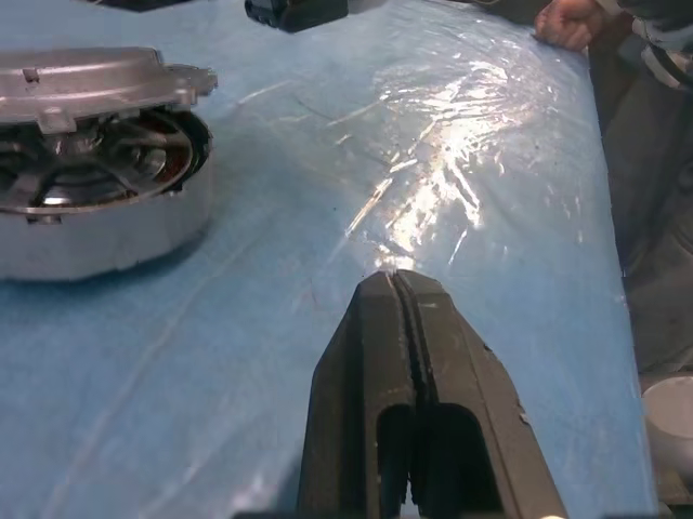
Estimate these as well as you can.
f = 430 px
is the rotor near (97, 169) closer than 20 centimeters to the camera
Yes.

